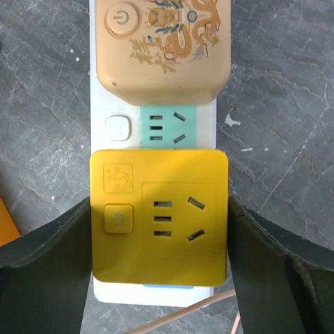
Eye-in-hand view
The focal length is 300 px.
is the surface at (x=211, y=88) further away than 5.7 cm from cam yes
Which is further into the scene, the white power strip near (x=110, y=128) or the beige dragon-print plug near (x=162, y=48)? the white power strip
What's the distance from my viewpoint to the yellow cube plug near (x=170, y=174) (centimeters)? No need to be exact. 12 cm
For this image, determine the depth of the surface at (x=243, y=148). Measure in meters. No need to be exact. 0.21 m
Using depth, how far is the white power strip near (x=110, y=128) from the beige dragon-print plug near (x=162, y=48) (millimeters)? 75 mm
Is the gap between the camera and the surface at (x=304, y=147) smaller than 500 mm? yes
